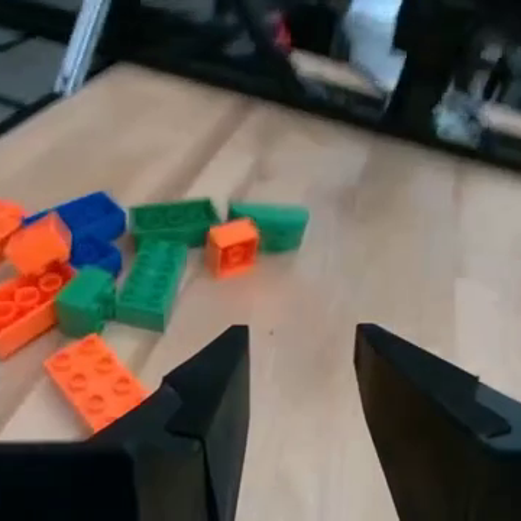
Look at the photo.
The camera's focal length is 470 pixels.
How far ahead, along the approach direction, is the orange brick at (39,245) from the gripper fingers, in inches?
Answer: About 6.8 inches.
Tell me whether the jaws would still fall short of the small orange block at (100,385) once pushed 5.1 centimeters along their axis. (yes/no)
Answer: Yes.
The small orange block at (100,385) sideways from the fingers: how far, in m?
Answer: 0.093 meters to the left.
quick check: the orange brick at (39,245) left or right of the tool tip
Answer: Left.
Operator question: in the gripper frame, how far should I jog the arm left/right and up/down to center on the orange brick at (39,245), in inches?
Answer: 5.6 inches to the left, then 1.4 inches down.
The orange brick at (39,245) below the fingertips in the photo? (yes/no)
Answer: No.
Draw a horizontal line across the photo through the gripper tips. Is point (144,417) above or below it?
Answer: Below.
